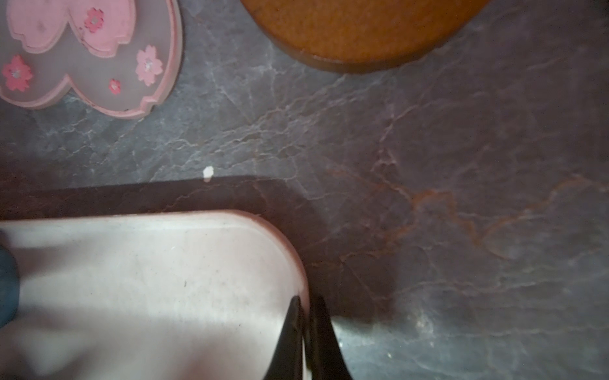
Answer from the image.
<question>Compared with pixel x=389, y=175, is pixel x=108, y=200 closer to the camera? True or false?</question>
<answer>false</answer>
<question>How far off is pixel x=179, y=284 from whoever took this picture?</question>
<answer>approx. 10.8 centimetres</answer>
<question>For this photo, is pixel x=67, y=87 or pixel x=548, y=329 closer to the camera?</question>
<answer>pixel x=548, y=329</answer>
